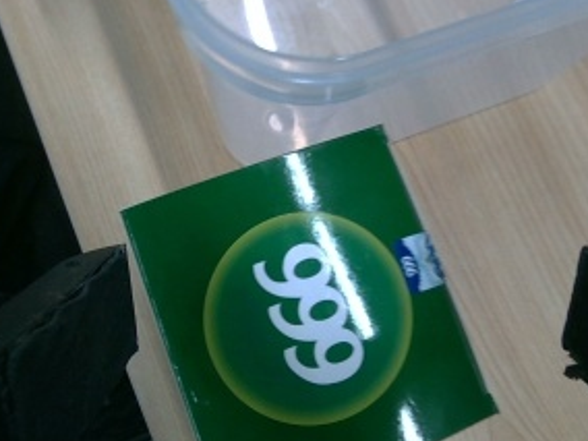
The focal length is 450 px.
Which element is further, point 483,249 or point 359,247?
point 483,249

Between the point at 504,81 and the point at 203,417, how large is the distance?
0.171 m

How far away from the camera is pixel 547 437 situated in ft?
0.625

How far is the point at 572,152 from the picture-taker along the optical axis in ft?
0.713

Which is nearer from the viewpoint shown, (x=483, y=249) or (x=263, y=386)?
(x=263, y=386)

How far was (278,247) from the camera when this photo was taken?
0.117 meters

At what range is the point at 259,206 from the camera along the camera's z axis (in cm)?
11.9

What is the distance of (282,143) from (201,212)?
93mm

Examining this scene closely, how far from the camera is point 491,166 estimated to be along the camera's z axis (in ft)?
0.696

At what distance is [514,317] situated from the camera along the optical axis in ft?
0.654

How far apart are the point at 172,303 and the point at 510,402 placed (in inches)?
6.27

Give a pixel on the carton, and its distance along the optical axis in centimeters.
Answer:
[309, 319], 11.5 centimeters

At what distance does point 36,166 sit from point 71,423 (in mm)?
223

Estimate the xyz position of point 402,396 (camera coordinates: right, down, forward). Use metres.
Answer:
(0.028, 0.046, 0.114)

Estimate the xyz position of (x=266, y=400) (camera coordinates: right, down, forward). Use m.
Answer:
(-0.007, 0.045, 0.112)

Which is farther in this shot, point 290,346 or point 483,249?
point 483,249

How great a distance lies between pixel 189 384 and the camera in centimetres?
11.1

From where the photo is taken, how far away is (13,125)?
237mm
